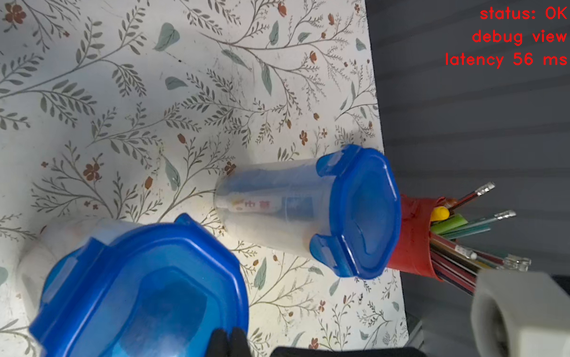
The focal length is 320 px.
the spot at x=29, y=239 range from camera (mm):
190
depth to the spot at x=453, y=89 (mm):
559
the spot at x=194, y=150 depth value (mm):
294
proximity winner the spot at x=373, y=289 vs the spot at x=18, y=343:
spot at x=18, y=343
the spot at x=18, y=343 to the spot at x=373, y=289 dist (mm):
484
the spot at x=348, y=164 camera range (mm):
226
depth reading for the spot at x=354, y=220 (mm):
224
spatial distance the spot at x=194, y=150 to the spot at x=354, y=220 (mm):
156
